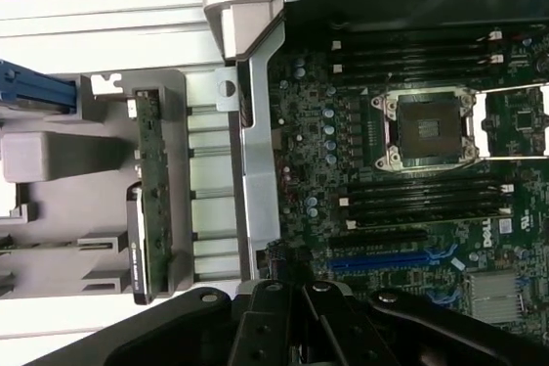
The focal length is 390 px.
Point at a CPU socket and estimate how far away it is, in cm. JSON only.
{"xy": [425, 120], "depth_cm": 34.8}
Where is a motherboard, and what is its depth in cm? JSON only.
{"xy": [425, 147], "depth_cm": 34.8}
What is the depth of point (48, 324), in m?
0.36
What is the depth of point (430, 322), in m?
0.09
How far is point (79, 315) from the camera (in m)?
0.36
